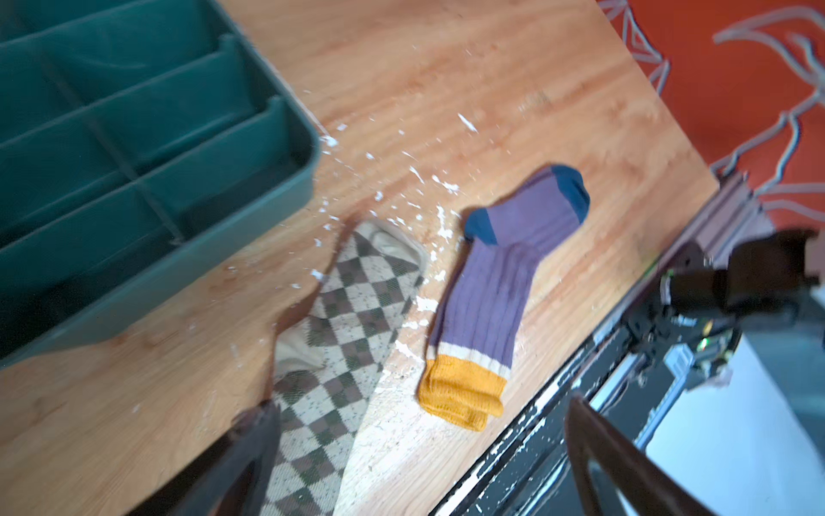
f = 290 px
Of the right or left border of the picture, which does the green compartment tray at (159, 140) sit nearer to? left
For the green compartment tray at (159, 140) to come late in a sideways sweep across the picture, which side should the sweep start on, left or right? right
